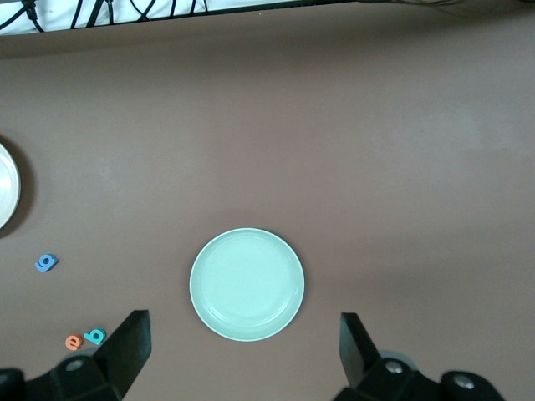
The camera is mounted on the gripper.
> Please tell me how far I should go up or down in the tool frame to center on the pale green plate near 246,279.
The gripper's vertical error to the pale green plate near 246,279, expressed in its own frame, is 12.7 cm down.
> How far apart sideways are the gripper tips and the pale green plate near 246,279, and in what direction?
I need to move sideways to line up with the pale green plate near 246,279, and the move is 2.7 cm to the left.
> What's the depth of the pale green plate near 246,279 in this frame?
The estimated depth of the pale green plate near 246,279 from the camera is 57.9 cm.
